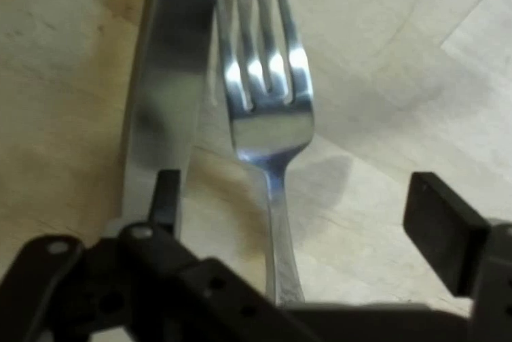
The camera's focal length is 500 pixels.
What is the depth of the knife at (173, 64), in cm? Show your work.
True span ≈ 2.3 cm
Opposite edges: (134, 58), (207, 70)
Span in the image = √((207 − 134)² + (70 − 58)²) = 74 px
Distance from the camera = focal length × true span ÷ span in the image = 500 × 2.3 ÷ 74 = 15.5 cm
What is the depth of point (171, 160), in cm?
17.3
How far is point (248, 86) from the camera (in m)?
0.152
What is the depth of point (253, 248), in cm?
20.3
